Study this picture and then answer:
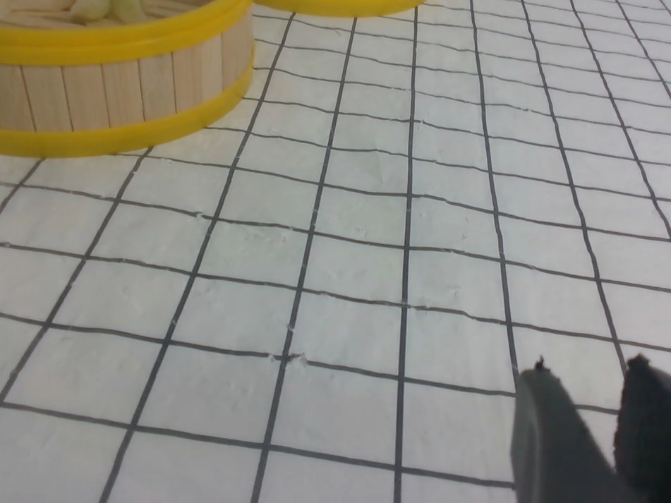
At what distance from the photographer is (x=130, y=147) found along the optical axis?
349mm

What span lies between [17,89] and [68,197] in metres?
0.056

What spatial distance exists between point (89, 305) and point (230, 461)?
0.095 metres

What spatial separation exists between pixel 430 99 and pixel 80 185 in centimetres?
22.7

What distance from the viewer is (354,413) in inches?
9.51

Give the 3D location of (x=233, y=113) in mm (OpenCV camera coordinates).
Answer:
(-61, -84, 390)

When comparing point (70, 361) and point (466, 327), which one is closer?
point (70, 361)

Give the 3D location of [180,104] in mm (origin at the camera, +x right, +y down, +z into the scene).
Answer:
(-84, -80, 353)

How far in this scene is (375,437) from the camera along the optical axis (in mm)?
235

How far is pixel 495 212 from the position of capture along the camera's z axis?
0.343 metres

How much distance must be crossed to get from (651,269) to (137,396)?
0.819ft

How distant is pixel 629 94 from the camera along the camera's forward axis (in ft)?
1.511

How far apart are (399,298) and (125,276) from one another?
0.122 m

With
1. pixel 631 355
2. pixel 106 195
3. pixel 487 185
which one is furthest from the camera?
pixel 487 185

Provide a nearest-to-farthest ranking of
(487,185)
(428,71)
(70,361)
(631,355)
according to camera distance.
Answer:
1. (70,361)
2. (631,355)
3. (487,185)
4. (428,71)

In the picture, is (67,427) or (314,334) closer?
(67,427)

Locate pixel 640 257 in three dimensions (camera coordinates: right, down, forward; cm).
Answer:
(15.6, 0.3, 32.7)

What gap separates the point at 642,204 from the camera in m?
0.361

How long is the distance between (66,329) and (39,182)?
0.332ft

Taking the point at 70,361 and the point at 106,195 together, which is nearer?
the point at 70,361

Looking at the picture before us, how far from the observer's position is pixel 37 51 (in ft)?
0.982

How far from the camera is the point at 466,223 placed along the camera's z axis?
334 millimetres

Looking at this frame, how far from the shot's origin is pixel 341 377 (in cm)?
25.4
